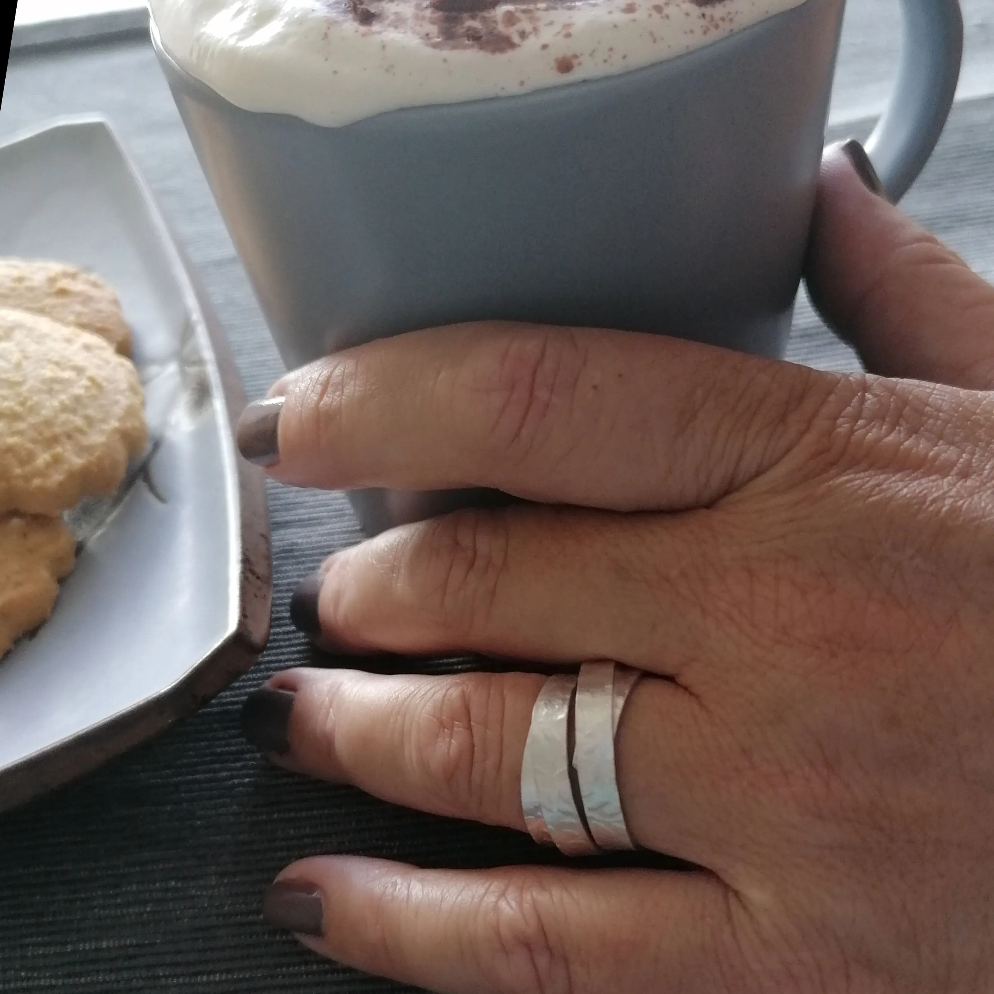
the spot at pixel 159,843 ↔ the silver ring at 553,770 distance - 2.3 inches
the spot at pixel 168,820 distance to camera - 8.2 inches
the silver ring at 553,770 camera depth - 7.4 inches
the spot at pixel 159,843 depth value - 8.1 inches
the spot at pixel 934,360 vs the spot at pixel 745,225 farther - the spot at pixel 934,360
